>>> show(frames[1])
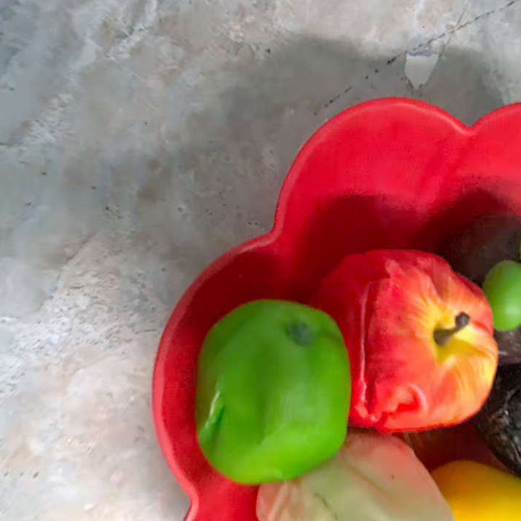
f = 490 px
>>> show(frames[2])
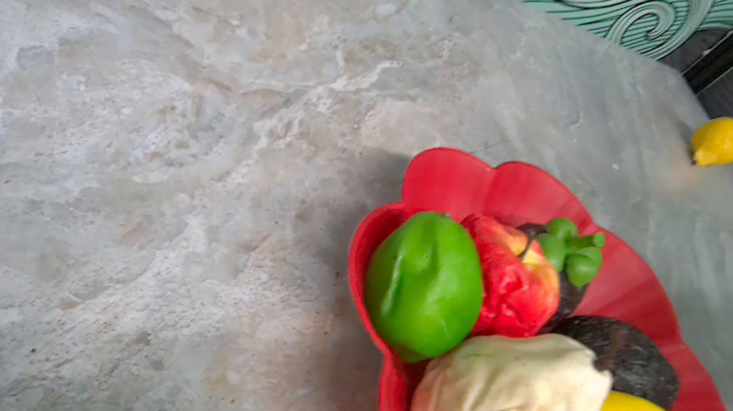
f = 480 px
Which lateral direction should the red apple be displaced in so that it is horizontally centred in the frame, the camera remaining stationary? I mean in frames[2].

Left

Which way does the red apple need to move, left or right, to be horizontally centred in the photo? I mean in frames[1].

Left

